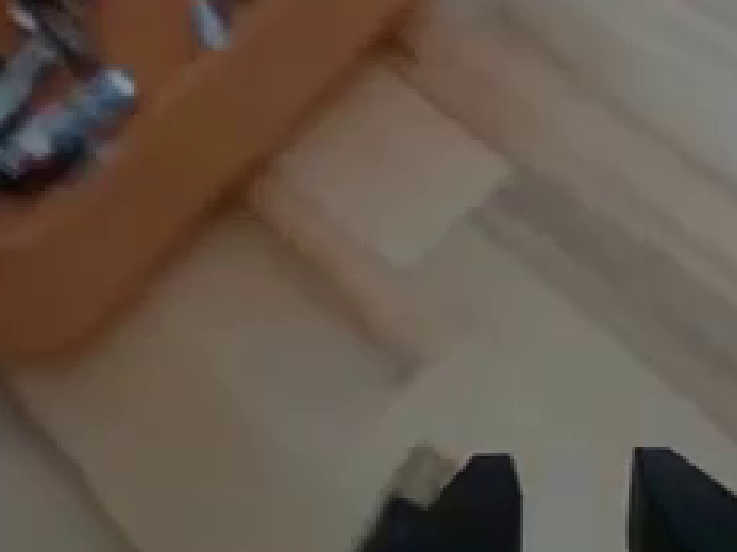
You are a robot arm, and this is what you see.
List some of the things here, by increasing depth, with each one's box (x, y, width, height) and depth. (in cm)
- silver battery: [10, 3, 86, 67], 30.0 cm
- silver battery: [0, 67, 137, 108], 30.2 cm

